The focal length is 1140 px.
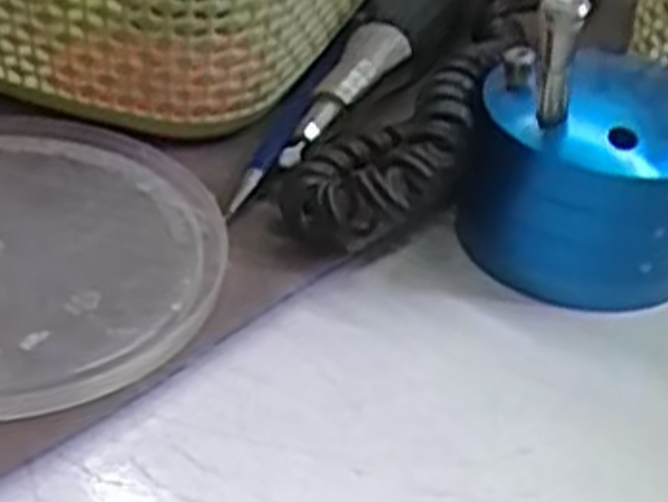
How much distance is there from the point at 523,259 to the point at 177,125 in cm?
9.7

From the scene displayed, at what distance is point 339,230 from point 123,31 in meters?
0.075

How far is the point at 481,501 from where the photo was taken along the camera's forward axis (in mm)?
217

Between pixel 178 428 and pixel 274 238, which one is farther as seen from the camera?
pixel 274 238

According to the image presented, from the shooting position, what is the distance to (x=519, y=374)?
24.6cm

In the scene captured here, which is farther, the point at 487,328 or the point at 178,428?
the point at 487,328

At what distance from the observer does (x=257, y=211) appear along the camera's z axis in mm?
282

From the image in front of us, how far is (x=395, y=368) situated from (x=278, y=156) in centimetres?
7.1

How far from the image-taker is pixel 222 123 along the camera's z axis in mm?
303

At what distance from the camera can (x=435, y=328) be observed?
258 mm

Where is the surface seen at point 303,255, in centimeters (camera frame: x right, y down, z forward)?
(-0.7, 0.1, 26.4)

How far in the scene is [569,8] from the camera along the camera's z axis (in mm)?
237

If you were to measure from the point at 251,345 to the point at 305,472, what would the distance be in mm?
37

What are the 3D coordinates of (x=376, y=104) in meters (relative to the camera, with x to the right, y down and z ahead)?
(0.011, -0.039, 0.312)

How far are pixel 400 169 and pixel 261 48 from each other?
5.5 centimetres

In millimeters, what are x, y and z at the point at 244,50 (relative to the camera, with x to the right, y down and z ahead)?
(-22, -49, 287)

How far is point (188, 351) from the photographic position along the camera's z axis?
237 mm

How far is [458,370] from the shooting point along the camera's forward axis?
0.807ft

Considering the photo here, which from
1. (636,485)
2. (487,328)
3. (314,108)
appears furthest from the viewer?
(314,108)

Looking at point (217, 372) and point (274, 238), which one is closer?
point (217, 372)

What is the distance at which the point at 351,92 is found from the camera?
0.306 metres

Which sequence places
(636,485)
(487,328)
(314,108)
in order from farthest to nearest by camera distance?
1. (314,108)
2. (487,328)
3. (636,485)

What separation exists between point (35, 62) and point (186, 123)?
0.043 m
